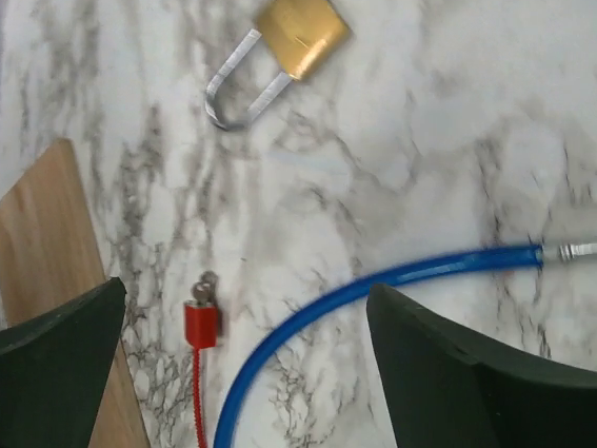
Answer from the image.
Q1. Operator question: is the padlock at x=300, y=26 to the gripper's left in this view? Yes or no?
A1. no

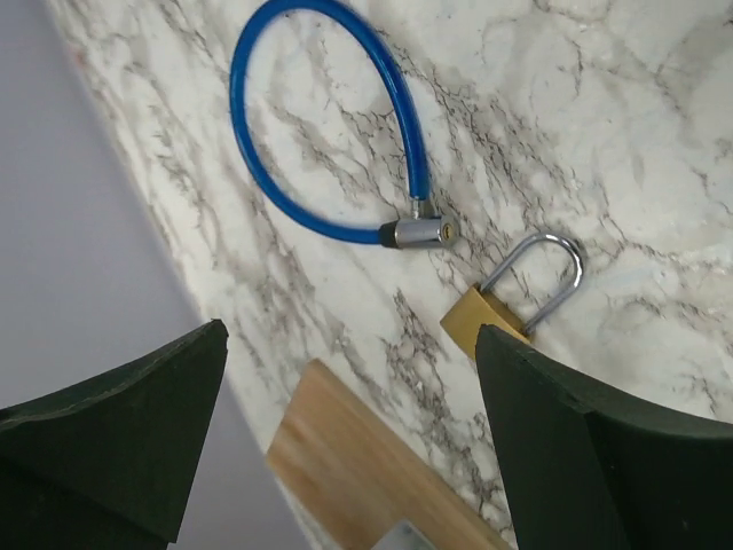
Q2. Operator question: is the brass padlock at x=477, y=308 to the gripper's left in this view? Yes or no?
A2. no

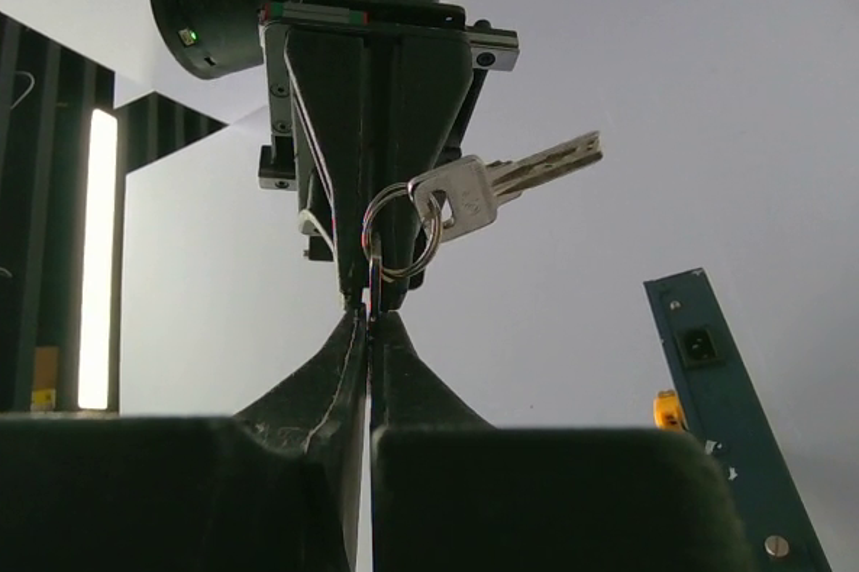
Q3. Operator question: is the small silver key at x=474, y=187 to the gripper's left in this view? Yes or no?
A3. no

